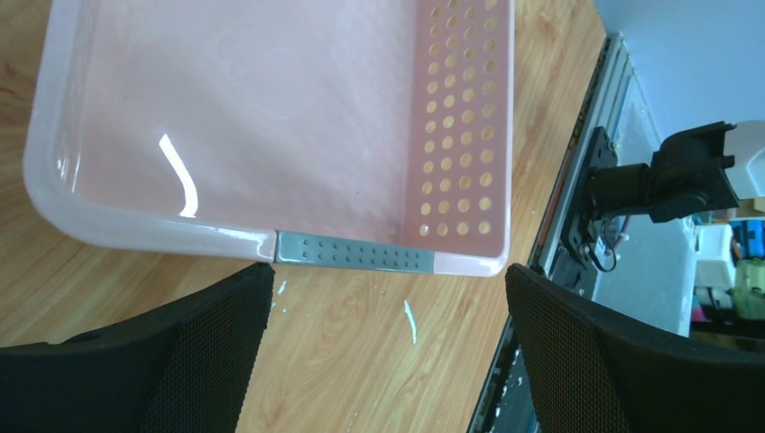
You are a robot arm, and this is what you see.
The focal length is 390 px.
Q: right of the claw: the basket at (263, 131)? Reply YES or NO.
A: NO
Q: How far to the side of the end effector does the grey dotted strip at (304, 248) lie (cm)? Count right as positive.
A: -3.0
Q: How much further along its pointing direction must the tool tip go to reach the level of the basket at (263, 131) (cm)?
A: 9.6
